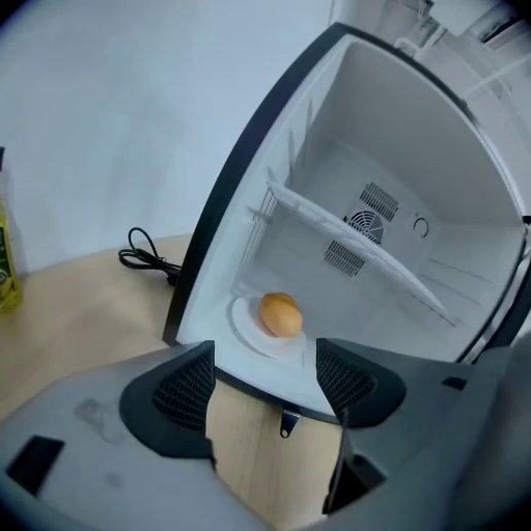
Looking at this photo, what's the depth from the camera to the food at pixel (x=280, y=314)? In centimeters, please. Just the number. 25.2
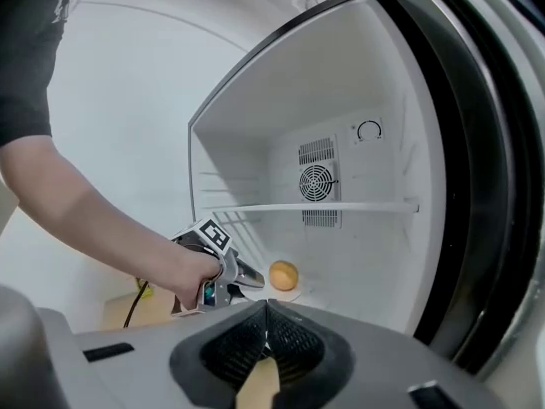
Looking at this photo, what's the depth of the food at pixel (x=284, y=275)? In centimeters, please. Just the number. 32.8
